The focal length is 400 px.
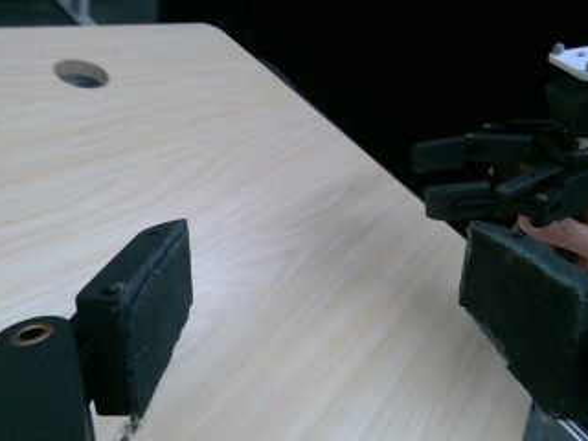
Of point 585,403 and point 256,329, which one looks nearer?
point 585,403

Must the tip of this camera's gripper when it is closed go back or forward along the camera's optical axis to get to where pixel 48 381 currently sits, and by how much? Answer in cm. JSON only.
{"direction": "back", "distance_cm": 6.0}

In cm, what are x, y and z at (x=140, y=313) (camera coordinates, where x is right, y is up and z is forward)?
(-2.7, -1.7, 7.1)

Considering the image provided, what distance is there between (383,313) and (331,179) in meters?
0.17

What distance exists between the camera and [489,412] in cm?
32.4

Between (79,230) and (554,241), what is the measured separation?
1.091 ft

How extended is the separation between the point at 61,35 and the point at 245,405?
0.42 meters

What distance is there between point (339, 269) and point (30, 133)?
285 millimetres

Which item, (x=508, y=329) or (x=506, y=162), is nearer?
(x=508, y=329)

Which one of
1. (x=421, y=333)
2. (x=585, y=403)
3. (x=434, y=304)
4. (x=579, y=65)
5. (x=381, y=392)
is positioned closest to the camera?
(x=585, y=403)

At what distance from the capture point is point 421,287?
0.39 metres

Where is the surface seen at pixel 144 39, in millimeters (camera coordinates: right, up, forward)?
(-185, 223, 488)

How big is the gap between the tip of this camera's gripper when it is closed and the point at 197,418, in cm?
17.7

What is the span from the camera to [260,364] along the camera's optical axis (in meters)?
0.27

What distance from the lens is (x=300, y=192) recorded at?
0.41m

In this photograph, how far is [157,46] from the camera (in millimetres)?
489

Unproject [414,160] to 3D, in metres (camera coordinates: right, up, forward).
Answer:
(0.102, 0.051, 0.338)

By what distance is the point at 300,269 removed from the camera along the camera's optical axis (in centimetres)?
34.4

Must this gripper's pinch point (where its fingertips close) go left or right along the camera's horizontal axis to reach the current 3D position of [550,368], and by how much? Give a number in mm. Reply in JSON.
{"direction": "right", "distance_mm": 38}

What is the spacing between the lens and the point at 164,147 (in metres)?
0.38

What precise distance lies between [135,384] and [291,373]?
225 millimetres

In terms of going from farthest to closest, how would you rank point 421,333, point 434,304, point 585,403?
point 434,304 > point 421,333 > point 585,403

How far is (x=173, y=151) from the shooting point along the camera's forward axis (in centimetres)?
37.7

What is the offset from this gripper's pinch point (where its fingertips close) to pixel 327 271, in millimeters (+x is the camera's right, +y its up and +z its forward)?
(21, -37, 242)

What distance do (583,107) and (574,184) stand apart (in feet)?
0.16

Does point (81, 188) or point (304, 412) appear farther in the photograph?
point (81, 188)

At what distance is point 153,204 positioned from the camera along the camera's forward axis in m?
0.33
